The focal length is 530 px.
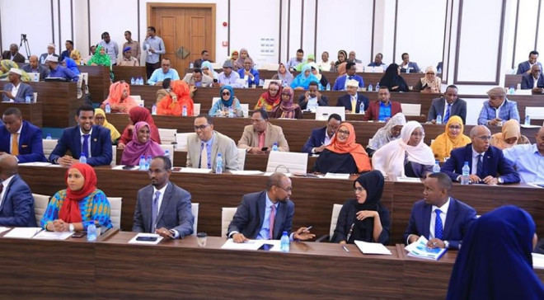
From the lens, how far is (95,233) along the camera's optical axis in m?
3.34

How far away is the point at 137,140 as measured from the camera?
5.39 m

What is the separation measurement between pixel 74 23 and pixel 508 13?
34.2 feet

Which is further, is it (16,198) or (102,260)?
(16,198)

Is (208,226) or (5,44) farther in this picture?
(5,44)

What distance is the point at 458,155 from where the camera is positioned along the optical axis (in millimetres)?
4859

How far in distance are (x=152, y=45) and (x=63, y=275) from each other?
1115cm

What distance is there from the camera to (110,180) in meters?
4.81

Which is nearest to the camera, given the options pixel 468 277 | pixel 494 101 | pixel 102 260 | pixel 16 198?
pixel 468 277

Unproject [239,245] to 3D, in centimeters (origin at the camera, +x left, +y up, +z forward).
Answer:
(20, -59, 329)

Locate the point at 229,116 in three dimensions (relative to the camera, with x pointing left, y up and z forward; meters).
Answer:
(0.60, 0.47, 7.47)

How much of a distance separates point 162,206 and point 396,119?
3.16 metres

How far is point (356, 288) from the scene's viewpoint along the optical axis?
3104 mm

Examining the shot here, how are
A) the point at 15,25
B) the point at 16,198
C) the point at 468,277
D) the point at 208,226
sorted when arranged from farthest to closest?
the point at 15,25
the point at 208,226
the point at 16,198
the point at 468,277

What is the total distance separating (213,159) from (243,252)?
8.10ft

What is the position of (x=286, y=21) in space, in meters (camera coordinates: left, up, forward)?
(-0.38, 3.37, 13.86)

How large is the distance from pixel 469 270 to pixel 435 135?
4909 mm

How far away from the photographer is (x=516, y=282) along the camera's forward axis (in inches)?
78.9

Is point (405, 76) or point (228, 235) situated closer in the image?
point (228, 235)

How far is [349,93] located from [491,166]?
428cm

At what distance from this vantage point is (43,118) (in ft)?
29.9

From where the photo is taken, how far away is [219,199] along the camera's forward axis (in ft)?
15.5

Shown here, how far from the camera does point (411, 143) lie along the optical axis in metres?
5.22
